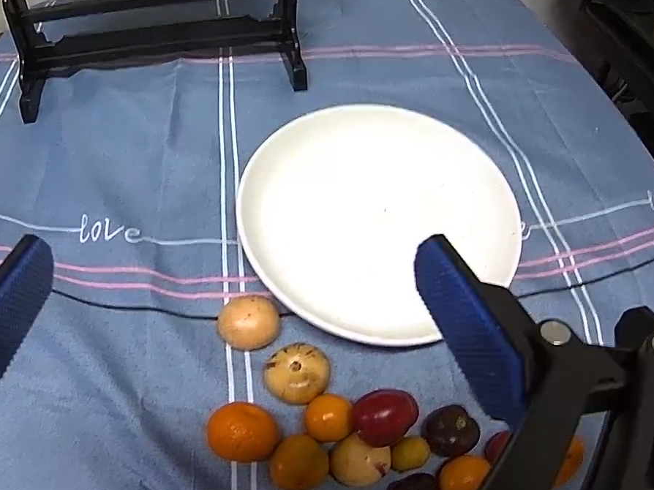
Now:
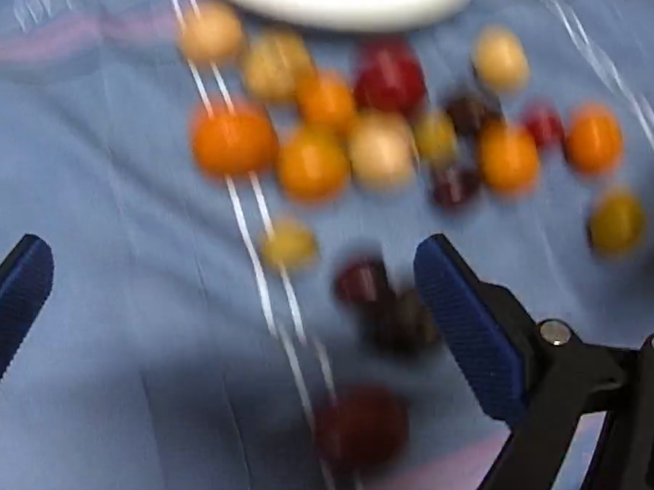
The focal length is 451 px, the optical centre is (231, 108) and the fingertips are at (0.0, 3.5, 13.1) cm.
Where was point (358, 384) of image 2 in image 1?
out of view
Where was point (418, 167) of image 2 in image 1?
[387, 479]
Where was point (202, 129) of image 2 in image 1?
[219, 414]
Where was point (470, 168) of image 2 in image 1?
[431, 480]
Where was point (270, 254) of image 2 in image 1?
out of view
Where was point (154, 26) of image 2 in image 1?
[201, 288]
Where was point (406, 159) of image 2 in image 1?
[377, 476]
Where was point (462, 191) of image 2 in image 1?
out of view
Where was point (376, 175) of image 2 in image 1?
[349, 483]
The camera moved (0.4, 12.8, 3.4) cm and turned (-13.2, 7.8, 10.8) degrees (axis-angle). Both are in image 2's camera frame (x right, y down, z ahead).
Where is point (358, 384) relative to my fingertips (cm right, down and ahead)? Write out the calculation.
Match in image 1: out of view, so can't triangulate
Depth ≈ 17.1 cm
Right of the camera ≈ 5.8 cm
Down from the camera ≈ 12.6 cm
From the fingertips = (right, down, depth) - fingertips = (5.8, 12.6, 17.1) - (0.0, 3.5, 13.1) = (5.8, 9.1, 4.0) cm
Between the fingers? no
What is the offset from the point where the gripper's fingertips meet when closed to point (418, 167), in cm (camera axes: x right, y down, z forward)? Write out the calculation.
Match in image 1: (387, 479)
Lens distortion: too large to triangulate
Depth ≈ 24.0 cm
Right of the camera ≈ 10.7 cm
Down from the camera ≈ 3.3 cm
From the fingertips = (right, down, depth) - fingertips = (10.7, 3.3, 24.0) - (0.0, 3.5, 13.1) = (10.7, -0.2, 10.9) cm
Between the fingers? no
